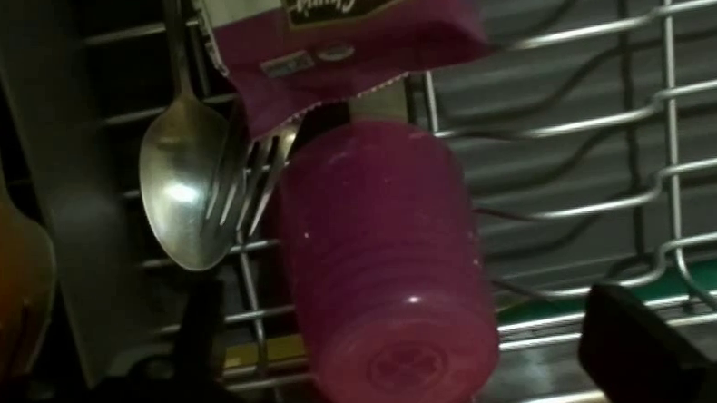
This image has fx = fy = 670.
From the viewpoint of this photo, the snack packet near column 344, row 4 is 20.5 cm away.
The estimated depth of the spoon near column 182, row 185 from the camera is 24.9 cm.
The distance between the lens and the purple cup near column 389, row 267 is 19.3 cm.
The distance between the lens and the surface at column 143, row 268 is 27.1 cm.
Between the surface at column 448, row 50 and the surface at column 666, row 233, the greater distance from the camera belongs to the surface at column 666, row 233.
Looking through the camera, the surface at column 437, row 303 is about 18.9 cm away.
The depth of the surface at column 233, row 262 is 28.0 cm.
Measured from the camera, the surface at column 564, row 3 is 28.4 cm away.
